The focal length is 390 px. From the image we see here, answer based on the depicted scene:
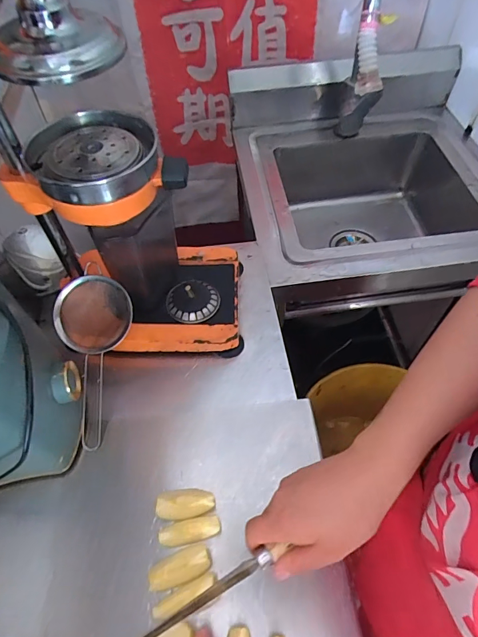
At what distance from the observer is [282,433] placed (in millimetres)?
478

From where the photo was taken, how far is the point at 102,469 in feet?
1.481

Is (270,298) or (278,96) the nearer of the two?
(270,298)

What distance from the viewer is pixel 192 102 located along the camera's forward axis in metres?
1.069

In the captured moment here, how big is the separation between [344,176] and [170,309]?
0.626m

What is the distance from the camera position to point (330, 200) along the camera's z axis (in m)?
1.000

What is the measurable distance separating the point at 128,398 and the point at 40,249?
251 millimetres

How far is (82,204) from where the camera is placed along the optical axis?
14.62 inches

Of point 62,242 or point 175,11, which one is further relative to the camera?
point 175,11

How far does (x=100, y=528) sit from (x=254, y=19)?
3.645 feet

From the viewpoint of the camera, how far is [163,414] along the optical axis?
50.0 cm

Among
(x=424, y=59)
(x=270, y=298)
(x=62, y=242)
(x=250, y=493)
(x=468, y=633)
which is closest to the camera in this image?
(x=468, y=633)

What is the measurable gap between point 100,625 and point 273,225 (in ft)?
1.985

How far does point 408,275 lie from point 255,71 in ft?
1.745

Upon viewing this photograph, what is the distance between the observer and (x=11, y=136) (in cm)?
37.8

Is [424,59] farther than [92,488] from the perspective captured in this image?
Yes

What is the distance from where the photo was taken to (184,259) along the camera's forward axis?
60.6 cm

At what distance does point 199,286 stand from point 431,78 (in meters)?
0.754

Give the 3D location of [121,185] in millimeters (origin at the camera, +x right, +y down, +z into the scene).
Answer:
(-109, -124, 365)

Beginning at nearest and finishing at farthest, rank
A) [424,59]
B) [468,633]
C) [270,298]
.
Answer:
[468,633] → [270,298] → [424,59]

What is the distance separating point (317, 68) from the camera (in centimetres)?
83.9

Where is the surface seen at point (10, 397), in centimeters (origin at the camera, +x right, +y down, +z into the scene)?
(-19.6, 6.8, 33.7)

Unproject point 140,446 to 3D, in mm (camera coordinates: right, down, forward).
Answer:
(-118, 153, 472)
